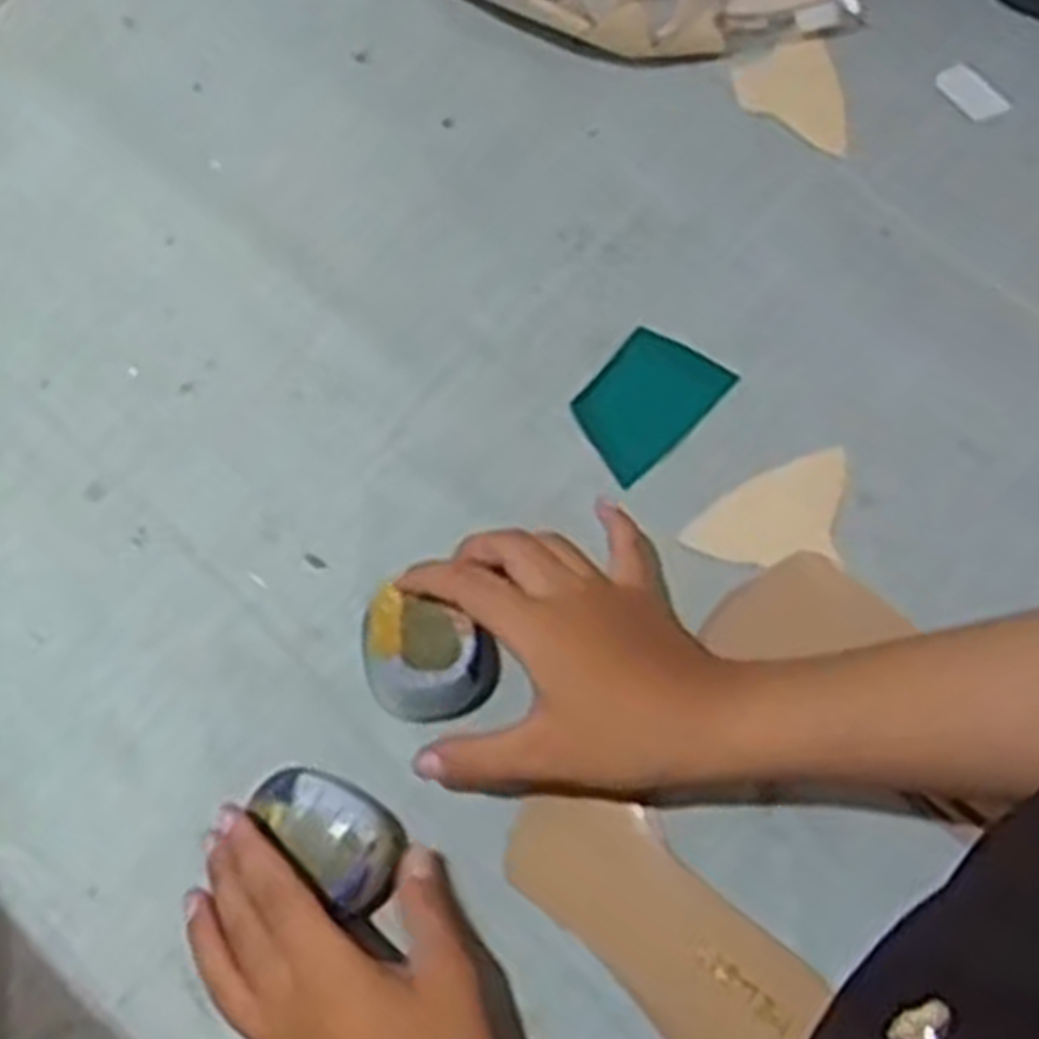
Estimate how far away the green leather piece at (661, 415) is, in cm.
67.6
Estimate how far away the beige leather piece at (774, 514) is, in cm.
64.5
